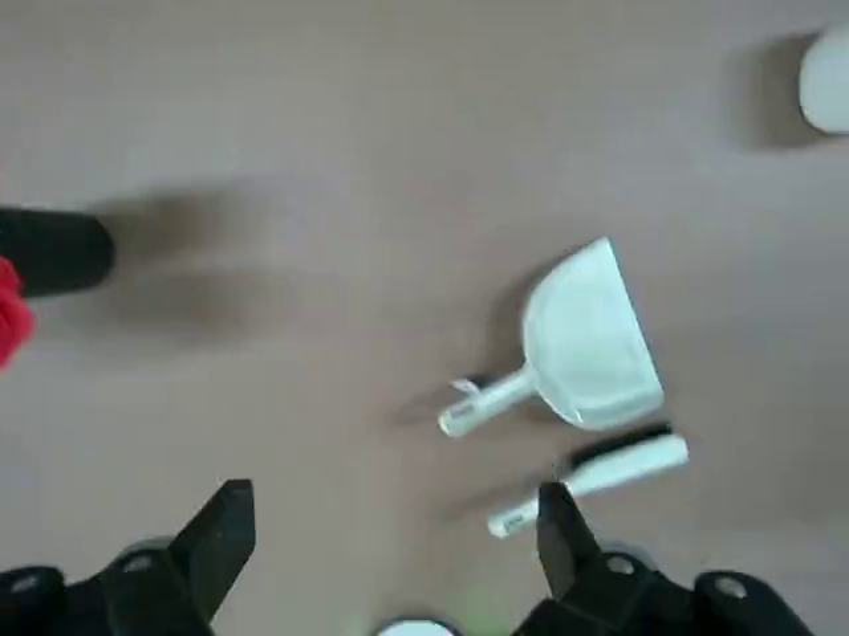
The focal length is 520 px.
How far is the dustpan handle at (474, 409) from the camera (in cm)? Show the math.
Real size: about 13.1 cm
Edge pixels: (443, 428), (531, 377)
Size in pixels = sqrt((531 - 443)^2 + (428 - 377)^2) = 102 px
Distance from the camera = focal length * real size / size in pixels = 520 * 13.1 / 102 = 66.8 cm
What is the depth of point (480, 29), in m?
0.61
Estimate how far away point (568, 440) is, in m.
0.71
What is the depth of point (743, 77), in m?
0.64
